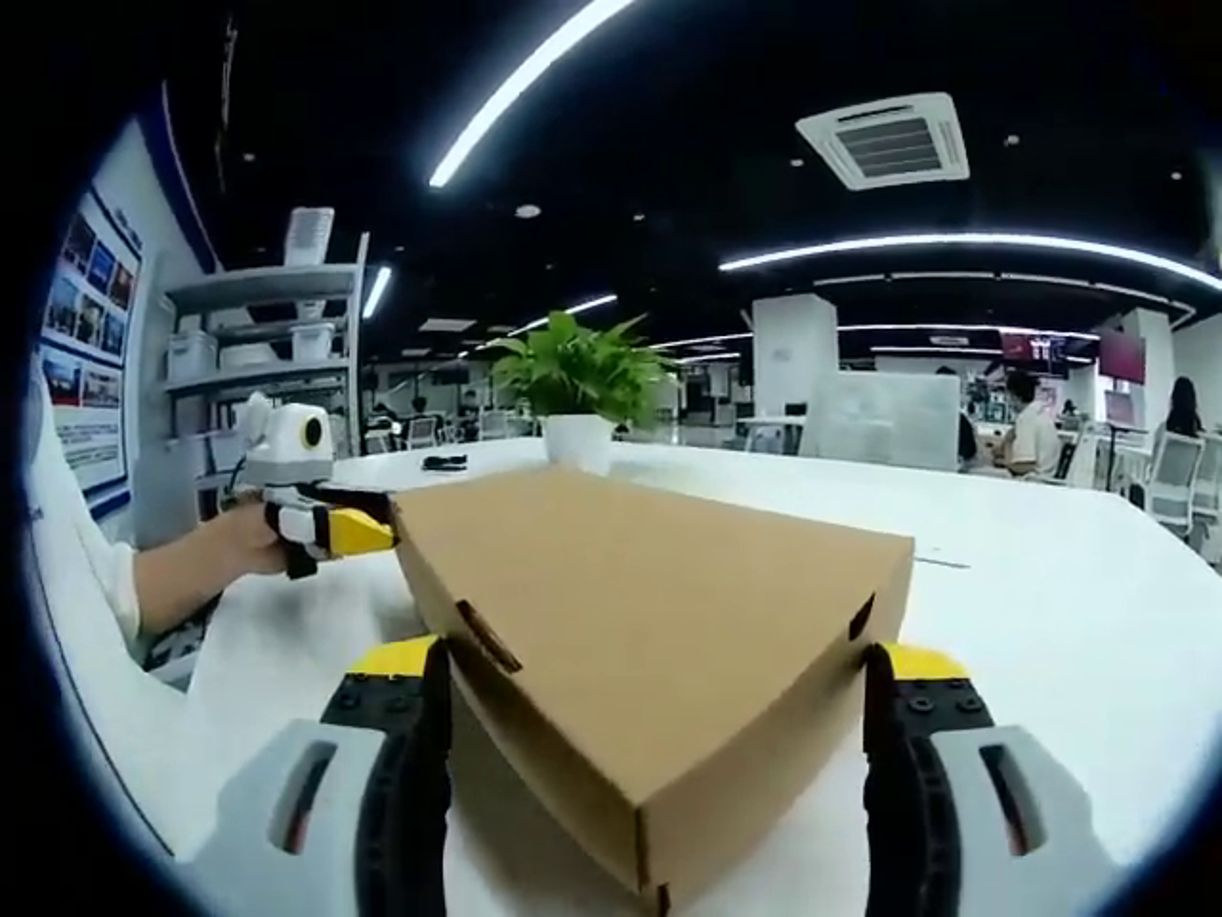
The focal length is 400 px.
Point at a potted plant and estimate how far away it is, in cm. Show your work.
Position in the image: (587, 381)
Endpoints: (537, 415), (640, 346)
Span in pixels = √((640 − 537)² + (415 − 346)²) = 124 px
Real span ≈ 24.9 cm
Depth = focal length × real span ÷ span in pixels = 400 × 24.9 ÷ 124 = 80.3 cm
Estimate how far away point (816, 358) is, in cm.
473.4
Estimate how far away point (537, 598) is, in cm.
11.1
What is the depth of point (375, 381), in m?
4.900
